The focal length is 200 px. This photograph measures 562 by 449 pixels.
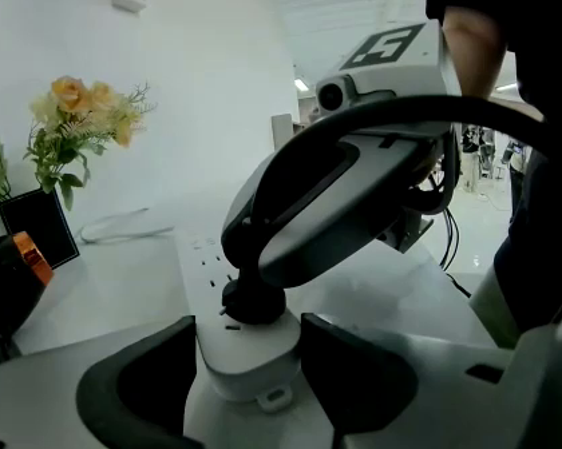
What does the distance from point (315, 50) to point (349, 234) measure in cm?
381.6

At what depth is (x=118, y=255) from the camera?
0.767ft

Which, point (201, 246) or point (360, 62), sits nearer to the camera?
point (360, 62)

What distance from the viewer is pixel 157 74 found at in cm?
42.8

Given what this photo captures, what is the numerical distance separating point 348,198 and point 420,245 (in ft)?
0.610

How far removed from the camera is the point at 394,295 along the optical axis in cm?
16.2

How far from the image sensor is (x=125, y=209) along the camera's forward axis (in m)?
0.395

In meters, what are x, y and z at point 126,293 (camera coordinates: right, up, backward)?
(-0.158, -0.074, -0.167)

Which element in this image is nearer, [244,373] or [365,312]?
[244,373]

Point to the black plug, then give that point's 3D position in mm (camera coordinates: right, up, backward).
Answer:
(254, 301), at (-13, -40, -101)

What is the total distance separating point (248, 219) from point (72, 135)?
0.236 m

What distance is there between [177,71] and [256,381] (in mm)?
773

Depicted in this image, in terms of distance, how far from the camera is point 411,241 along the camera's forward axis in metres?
0.167

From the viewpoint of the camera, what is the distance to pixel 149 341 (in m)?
0.049

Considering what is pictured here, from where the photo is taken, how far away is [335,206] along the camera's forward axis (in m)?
0.104

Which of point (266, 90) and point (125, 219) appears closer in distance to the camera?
point (125, 219)

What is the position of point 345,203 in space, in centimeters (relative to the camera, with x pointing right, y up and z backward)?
(3.3, 1.1, -10.3)

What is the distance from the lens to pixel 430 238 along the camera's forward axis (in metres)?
0.240
